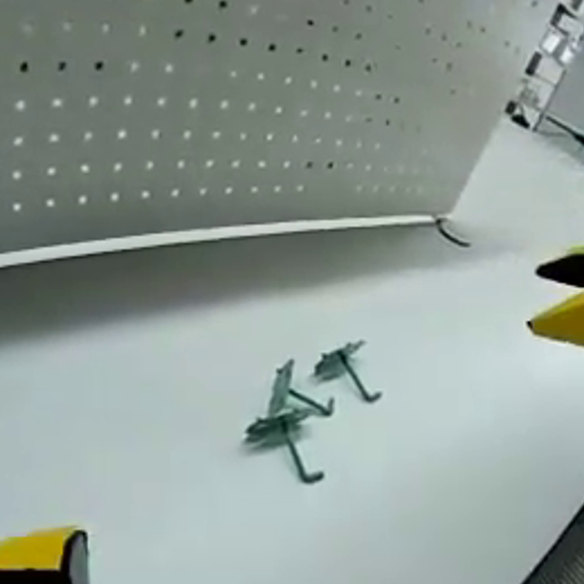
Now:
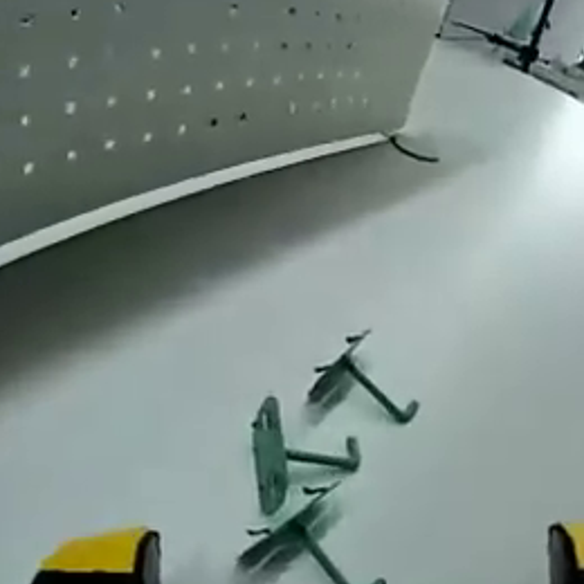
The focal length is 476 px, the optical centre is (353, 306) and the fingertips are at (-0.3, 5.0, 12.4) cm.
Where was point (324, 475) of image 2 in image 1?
[309, 410]
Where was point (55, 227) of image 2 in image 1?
[142, 237]
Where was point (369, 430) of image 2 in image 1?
[345, 398]
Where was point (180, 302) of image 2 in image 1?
[217, 307]
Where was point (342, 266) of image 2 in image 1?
[362, 303]
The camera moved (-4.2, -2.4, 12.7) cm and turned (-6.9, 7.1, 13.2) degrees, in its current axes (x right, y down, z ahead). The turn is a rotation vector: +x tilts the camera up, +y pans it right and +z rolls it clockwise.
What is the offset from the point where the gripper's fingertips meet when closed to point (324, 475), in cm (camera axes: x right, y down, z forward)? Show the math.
Match in image 1: (309, 410)
Lens distortion: small
Corrected for the turn = (309, 410) rotated by (6.9, -7.1, -13.2) degrees = (269, 367)
Parallax in y = 367 - 475 = -108 px
Pixels from centre = 367 - 306 = 61 px
Depth = (focal length * move down - pixels from centre * move ahead) / parallax = (476 * (-2.4) - 61 * 12.7) / (-108) = (-1142.4 - 774.7) / (-108) = -1917.1 / (-108) = 17.8 cm
Right of the camera: about -1.1 cm
Down from the camera: about 6.6 cm
From the fingertips = (right, down, depth) - fingertips = (-1.1, 6.6, 17.8) - (-0.3, 5.0, 12.4) = (-0.8, 1.6, 5.4) cm
Would the fingertips close on that exact spot? no
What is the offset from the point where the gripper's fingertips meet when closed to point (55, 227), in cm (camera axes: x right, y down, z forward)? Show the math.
Match in image 1: (142, 237)
Lens distortion: too large to triangulate
Depth by eye: about 23.8 cm
Right of the camera: about -17.6 cm
Down from the camera: about -4.6 cm
From the fingertips = (right, down, depth) - fingertips = (-17.6, -4.6, 23.8) - (-0.3, 5.0, 12.4) = (-17.3, -9.6, 11.4) cm
Would the fingertips close on that exact spot? no
